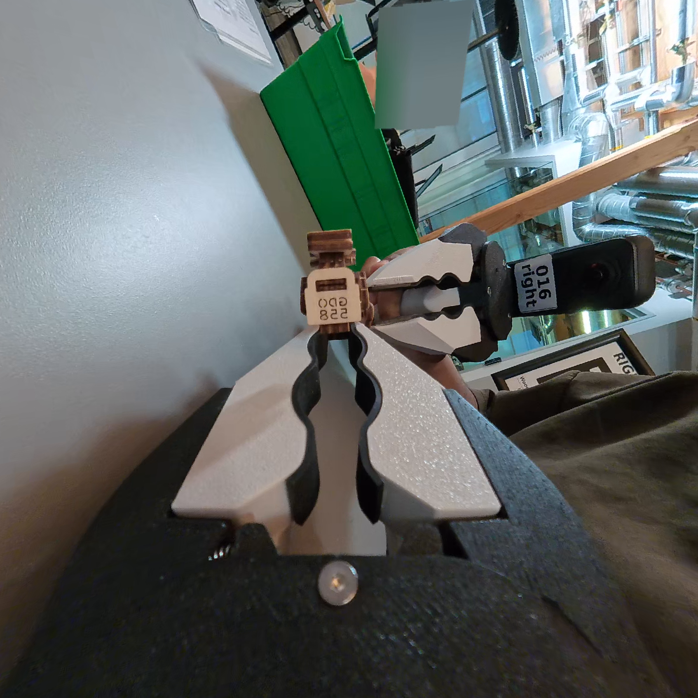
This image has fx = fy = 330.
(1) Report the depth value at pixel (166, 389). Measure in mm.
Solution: 120 mm from the camera.
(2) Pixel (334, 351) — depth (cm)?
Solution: Somewhere near 30.2 cm.
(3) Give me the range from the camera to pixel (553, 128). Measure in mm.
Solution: The camera is 4260 mm from pixel (553, 128).
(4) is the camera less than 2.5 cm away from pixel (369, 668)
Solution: No.
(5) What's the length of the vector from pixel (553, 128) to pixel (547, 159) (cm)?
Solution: Roughly 90.4 cm in a straight line.
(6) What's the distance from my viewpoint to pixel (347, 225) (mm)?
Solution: I'd estimate 401 mm.
